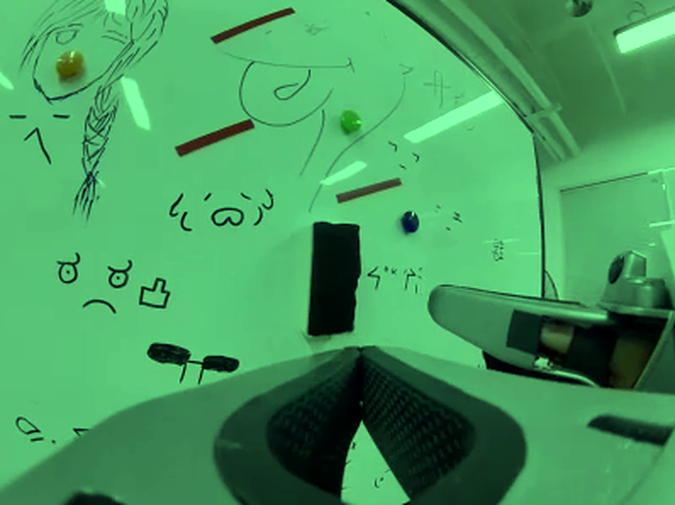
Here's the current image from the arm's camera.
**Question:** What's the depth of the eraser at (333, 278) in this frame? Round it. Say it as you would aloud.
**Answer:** Twenty-seven centimetres

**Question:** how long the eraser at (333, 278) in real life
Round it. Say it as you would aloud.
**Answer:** Twelve centimetres

